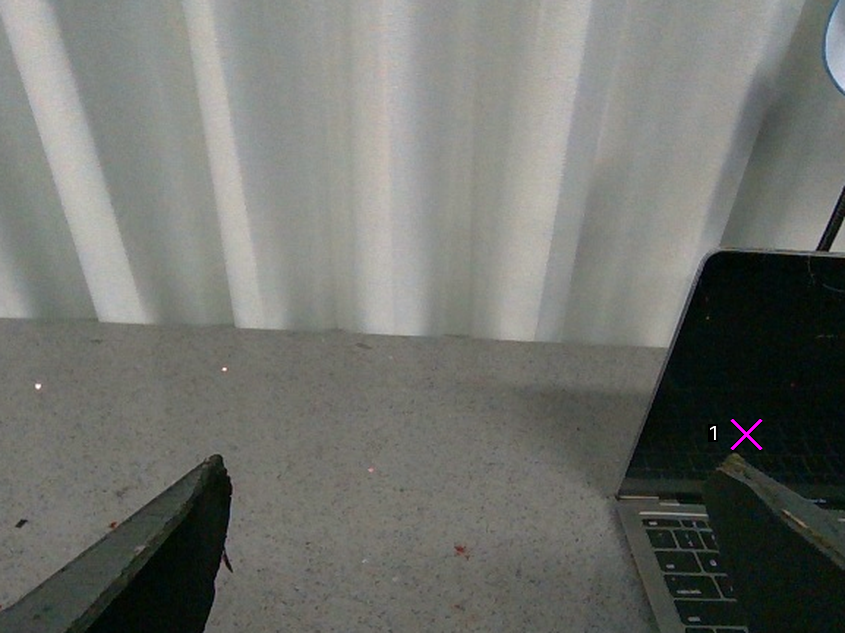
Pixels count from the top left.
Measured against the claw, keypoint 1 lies right.
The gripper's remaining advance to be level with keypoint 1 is 23.9 cm.
